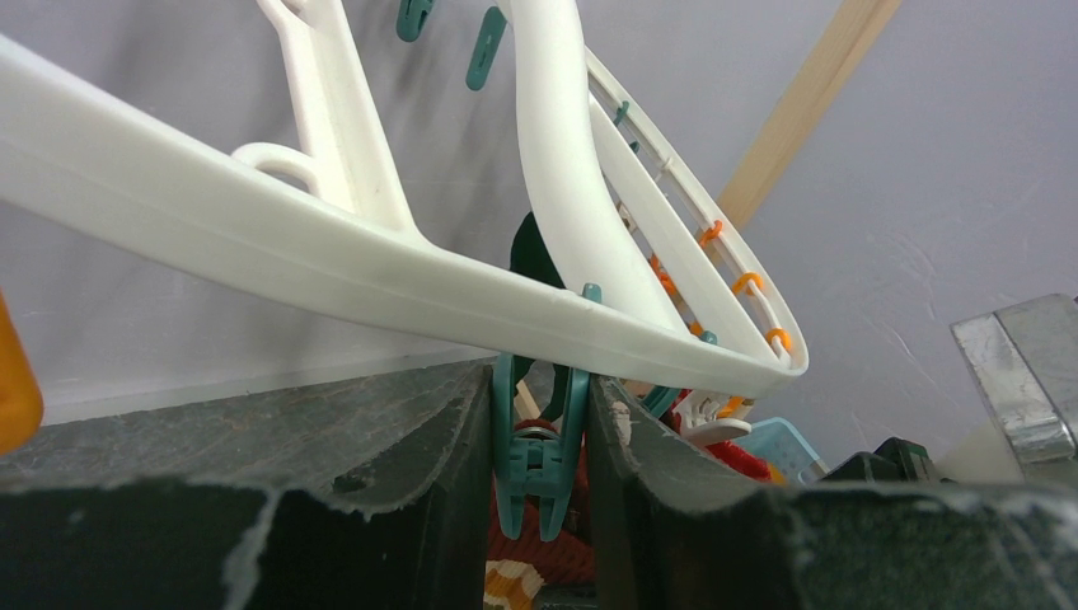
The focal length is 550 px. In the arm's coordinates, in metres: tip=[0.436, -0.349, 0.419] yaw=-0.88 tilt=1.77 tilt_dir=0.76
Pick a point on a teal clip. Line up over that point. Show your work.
Teal clip: pixel (533, 460)
Where the gripper would land: (540, 375)
Gap right in the image ≈ 0.000 m
Gap up in the image ≈ -0.025 m
Image right, in the arm's axes = (cos(yaw), sin(yaw)) = (cos(-0.88), sin(-0.88)) = (0.637, -0.771)
Image up, in the arm's axes = (-sin(yaw), cos(yaw)) = (0.771, 0.637)
Move = gap right · image right + gap up · image up = 0.000 · (0.637, -0.771) + (-0.025) · (0.771, 0.637) = (-0.019, -0.016) m
New position = tip + move = (0.436, -0.349) + (-0.019, -0.016) = (0.417, -0.365) m
Distance to move = √((-0.019)² + (-0.016)²) = 0.025 m
Lined up to begin with (within 0.02 m)? 0.025 ≥ 0.02, so no
